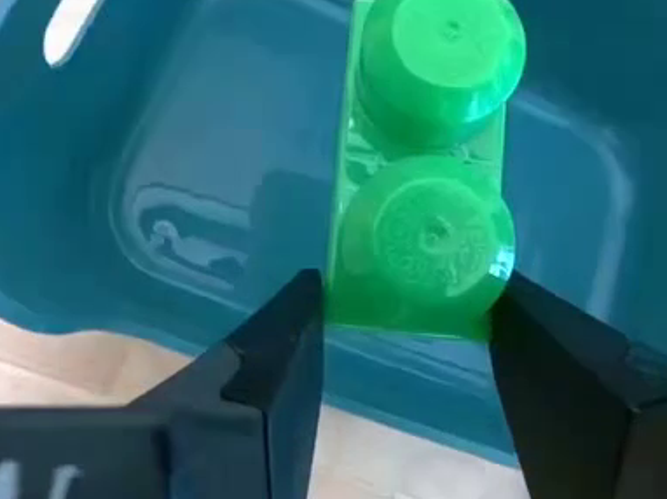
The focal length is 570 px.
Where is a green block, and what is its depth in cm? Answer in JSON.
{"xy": [421, 234], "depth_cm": 8.8}
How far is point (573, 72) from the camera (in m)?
0.196
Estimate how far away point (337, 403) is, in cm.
12.7
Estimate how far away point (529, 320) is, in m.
0.082
